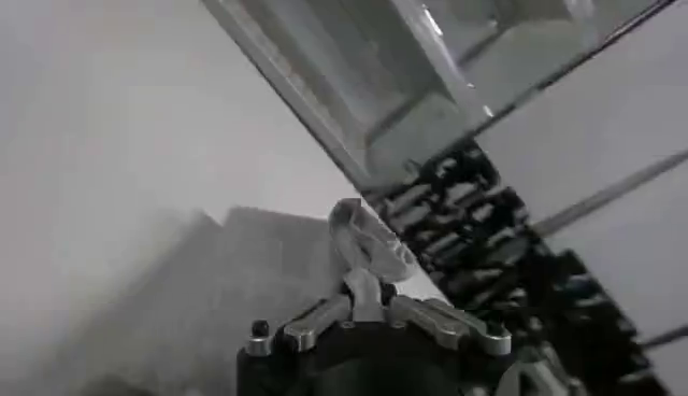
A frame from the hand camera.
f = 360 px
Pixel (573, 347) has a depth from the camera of 1634 millimetres.
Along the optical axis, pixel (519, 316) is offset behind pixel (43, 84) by 1317 millimetres.
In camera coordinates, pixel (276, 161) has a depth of 469 millimetres.
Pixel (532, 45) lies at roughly 1027 millimetres from the camera.
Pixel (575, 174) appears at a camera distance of 1768 millimetres.
